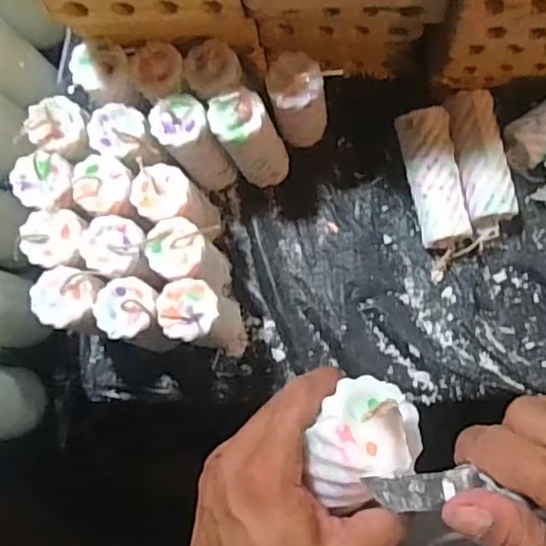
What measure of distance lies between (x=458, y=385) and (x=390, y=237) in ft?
0.556

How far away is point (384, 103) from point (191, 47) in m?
0.227

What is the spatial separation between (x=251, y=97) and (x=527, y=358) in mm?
375

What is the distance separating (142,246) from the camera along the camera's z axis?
557 millimetres

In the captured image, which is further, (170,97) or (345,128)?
(345,128)

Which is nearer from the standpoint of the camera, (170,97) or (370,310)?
(170,97)

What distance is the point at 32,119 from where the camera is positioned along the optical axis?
0.579 metres

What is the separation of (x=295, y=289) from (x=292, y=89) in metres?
0.209

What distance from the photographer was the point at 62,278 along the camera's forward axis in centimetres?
56.3

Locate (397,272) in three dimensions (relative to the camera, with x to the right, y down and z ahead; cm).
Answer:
(13.5, -0.3, 64.9)

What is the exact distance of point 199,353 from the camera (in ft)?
2.174

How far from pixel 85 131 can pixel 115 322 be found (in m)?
0.181

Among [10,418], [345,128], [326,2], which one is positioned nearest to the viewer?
[326,2]

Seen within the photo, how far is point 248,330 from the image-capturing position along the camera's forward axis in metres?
0.662

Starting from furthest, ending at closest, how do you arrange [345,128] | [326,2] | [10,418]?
[345,128]
[10,418]
[326,2]

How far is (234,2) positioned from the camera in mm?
526

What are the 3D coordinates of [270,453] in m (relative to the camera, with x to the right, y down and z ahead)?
(0.001, 0.082, 0.294)

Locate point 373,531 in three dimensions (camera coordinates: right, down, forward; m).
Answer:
(0.051, 0.124, 0.305)

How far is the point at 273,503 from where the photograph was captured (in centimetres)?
28.9

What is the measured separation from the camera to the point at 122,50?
59.8 cm

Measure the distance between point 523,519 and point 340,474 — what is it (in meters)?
0.083

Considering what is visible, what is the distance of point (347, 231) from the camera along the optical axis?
2.184ft
